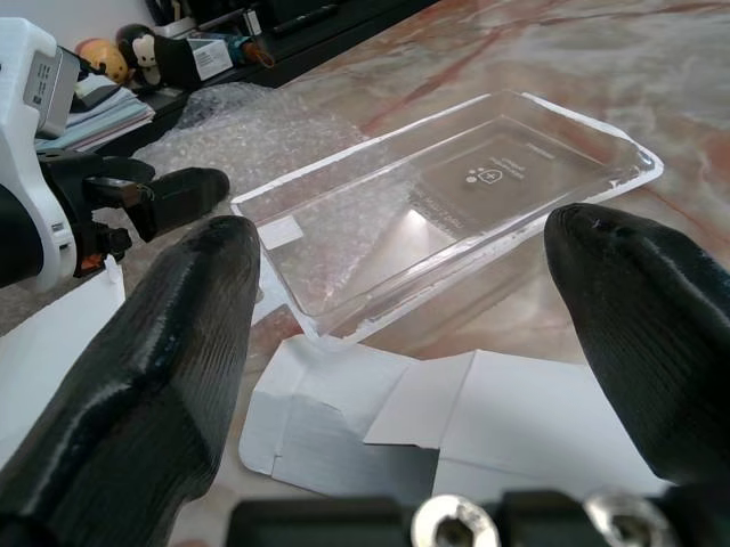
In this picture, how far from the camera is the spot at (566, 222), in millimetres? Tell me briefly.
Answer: The spot at (566, 222) lies at roughly 90 mm from the camera.
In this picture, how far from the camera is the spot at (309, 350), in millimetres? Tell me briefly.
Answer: The spot at (309, 350) lies at roughly 175 mm from the camera.
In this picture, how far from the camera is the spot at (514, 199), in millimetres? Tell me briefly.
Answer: The spot at (514, 199) lies at roughly 213 mm from the camera.
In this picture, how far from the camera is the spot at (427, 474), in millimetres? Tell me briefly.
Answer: The spot at (427, 474) lies at roughly 120 mm from the camera.
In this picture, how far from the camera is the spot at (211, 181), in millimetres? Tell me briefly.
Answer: The spot at (211, 181) lies at roughly 269 mm from the camera.
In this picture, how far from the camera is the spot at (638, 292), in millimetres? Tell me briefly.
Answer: The spot at (638, 292) lies at roughly 67 mm from the camera.
